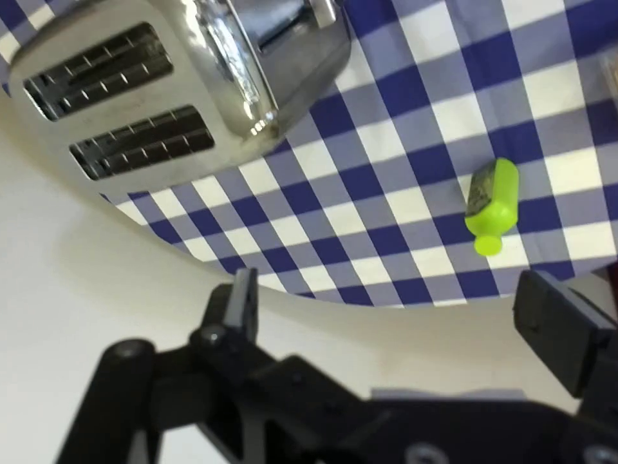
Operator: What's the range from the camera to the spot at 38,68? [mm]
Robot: about 356 millimetres
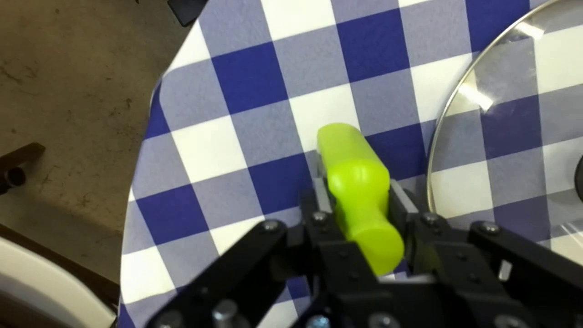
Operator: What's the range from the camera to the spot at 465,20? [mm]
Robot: about 232 millimetres
